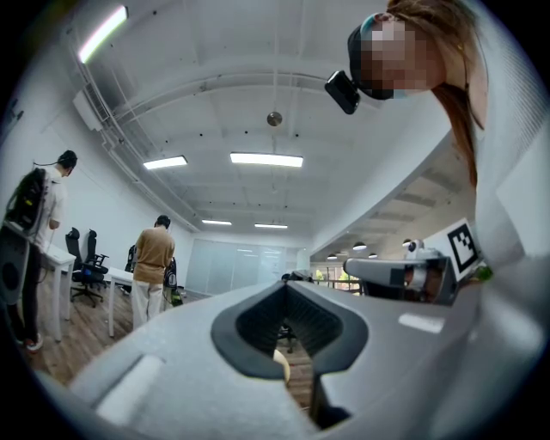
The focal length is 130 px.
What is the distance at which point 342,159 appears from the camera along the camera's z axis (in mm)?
2636

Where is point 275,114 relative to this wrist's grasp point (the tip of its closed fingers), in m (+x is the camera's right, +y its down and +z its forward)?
(-0.048, -1.243, 1.131)

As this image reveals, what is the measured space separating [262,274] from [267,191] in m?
2.902

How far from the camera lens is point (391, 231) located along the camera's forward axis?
5.621 meters

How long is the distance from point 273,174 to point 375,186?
233.1cm

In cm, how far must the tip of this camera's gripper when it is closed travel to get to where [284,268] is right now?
486.8

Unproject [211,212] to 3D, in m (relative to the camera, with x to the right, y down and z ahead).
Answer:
(-2.792, -0.263, 5.036)

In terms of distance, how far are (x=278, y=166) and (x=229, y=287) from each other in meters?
4.171

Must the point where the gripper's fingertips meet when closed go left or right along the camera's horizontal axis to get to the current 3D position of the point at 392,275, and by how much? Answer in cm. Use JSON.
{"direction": "right", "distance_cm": 11.4}

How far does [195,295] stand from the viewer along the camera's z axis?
3495 mm

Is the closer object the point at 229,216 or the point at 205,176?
the point at 205,176

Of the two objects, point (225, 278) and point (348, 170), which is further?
point (225, 278)

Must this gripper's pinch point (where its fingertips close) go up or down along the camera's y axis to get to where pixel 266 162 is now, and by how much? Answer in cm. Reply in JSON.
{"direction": "up", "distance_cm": 92.0}

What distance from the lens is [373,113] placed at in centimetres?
148.9

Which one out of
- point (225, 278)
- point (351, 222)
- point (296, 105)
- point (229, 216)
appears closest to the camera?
point (296, 105)

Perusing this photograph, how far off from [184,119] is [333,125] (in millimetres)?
2795

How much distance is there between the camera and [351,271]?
0.140 metres

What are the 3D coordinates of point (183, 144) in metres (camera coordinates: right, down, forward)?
(-2.163, -1.686, 2.308)

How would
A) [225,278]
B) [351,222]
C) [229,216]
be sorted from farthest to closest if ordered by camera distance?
[229,216], [225,278], [351,222]

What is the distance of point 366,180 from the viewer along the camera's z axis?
197.3 cm

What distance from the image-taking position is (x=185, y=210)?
4.095m

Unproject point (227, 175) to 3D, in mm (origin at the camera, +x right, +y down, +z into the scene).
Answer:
(-1416, -1190, 3318)

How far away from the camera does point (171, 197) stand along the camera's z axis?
133.53 inches

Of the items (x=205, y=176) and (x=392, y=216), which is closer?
(x=205, y=176)

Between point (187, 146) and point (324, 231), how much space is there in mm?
4485

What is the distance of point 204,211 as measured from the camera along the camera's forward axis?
4.945 meters

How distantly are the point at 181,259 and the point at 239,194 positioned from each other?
10.517 feet
